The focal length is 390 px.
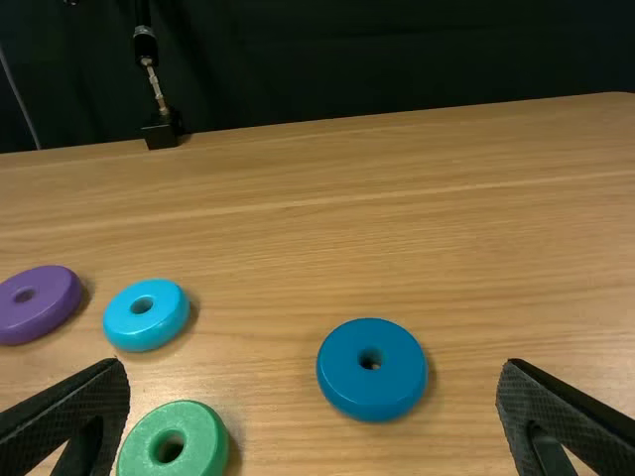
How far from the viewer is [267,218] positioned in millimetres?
399

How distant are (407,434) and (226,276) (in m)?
0.19

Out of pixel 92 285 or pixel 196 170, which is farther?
pixel 196 170

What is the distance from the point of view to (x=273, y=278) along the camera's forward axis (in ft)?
1.08

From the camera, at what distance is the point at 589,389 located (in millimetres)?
226

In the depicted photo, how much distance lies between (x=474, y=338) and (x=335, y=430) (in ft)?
0.37

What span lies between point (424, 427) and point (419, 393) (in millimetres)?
20

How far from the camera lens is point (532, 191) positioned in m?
0.39

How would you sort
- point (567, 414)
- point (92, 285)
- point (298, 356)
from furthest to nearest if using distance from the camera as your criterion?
point (92, 285)
point (298, 356)
point (567, 414)

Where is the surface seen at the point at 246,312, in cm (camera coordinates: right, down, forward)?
(-5.0, 5.7, 30.1)

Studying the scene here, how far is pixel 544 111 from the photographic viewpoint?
54.3cm

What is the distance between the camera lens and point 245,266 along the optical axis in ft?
1.13

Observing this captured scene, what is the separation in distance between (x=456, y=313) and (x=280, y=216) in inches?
7.85

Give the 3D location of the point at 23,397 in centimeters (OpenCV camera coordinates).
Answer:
(-19.7, 10.8, 26.1)

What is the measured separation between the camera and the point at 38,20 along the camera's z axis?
0.63 meters

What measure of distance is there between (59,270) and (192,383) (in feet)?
0.58

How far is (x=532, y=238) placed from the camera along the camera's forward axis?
0.34m

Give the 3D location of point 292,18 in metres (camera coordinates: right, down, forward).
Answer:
(-0.030, -0.354, 0.610)

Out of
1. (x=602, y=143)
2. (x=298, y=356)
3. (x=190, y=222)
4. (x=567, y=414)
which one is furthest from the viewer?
(x=602, y=143)

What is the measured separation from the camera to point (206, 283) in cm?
33.2

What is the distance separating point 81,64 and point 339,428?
0.74m

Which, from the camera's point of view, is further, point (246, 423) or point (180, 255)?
point (180, 255)
